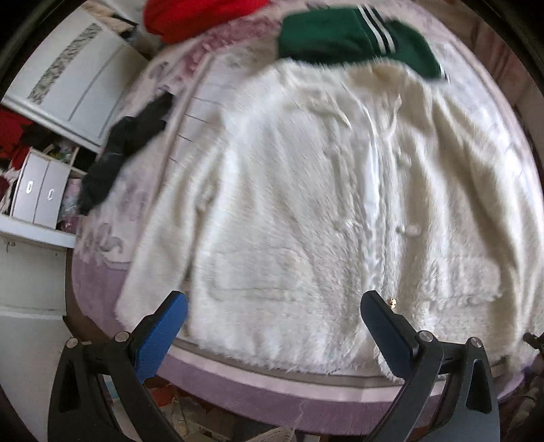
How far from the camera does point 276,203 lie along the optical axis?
29.7cm

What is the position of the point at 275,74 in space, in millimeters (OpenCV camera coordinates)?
(5, -303, 323)

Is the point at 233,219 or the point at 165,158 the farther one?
the point at 165,158

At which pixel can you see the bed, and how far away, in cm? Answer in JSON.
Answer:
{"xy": [237, 384], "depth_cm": 25.6}

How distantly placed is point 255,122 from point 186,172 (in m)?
0.167

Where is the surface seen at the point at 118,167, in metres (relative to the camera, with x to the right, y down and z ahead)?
(-0.484, -0.200, 0.503)

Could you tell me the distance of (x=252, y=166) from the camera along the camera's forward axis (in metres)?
0.327

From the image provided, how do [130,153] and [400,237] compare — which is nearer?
[400,237]

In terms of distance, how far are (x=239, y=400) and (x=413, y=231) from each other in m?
0.364

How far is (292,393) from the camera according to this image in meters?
0.225

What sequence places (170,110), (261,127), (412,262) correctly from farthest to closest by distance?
(170,110)
(261,127)
(412,262)

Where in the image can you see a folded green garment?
[353, 37]

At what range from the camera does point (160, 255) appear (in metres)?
0.350

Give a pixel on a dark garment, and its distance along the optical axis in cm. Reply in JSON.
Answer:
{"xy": [125, 149], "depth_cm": 48.9}

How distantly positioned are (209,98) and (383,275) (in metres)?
0.522

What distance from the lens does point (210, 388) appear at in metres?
0.272

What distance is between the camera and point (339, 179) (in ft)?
0.917

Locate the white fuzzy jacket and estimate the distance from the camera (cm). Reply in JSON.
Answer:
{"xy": [306, 203], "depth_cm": 28.5}

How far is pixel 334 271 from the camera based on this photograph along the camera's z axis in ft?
0.858

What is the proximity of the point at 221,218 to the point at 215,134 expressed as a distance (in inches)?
7.13

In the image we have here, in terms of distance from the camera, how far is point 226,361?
0.885 feet
